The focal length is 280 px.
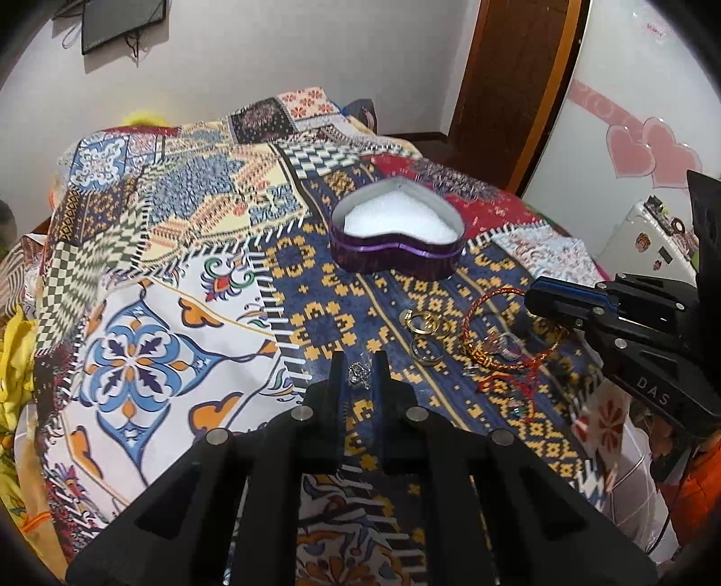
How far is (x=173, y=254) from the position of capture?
20.2 centimetres

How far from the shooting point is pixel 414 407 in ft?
0.267

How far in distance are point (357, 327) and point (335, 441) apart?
4.09 inches

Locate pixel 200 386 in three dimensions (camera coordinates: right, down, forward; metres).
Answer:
(-0.084, 0.050, 0.122)

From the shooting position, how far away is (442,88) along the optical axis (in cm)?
160.0

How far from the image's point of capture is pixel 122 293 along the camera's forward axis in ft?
0.487

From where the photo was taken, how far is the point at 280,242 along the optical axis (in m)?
0.219

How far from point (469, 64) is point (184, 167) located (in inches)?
82.13

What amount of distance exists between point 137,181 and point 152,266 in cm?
27.5

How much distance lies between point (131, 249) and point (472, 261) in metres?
0.313

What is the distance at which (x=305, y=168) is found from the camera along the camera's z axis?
0.957ft

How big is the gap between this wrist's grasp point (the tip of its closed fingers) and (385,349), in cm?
3.7

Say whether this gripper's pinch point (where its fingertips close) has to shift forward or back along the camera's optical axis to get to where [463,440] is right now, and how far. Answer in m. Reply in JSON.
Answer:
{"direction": "back", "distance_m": 0.063}

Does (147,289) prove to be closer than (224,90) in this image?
Yes

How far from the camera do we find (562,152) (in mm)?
792

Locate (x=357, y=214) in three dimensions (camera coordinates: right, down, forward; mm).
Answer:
(-3, -60, 215)

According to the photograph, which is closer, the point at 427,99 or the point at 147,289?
the point at 147,289

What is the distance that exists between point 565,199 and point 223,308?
1.236 m

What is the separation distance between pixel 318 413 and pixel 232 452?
0.031 metres

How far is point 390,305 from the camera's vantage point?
0.611ft

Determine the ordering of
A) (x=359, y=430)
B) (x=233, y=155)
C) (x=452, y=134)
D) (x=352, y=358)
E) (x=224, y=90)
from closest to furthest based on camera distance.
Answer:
(x=359, y=430)
(x=352, y=358)
(x=233, y=155)
(x=224, y=90)
(x=452, y=134)

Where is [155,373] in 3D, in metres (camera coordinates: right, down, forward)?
(-0.113, 0.045, 0.117)

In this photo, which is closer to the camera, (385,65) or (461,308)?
(461,308)

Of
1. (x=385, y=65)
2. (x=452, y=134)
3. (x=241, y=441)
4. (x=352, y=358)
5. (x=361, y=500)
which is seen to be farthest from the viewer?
(x=452, y=134)

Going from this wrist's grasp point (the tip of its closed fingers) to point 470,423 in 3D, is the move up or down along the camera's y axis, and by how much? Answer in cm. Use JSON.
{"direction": "down", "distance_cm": 3.8}

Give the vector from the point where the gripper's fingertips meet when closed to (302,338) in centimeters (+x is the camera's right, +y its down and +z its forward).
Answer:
(-3.6, -0.6, 3.5)

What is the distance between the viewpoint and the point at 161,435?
0.090 m
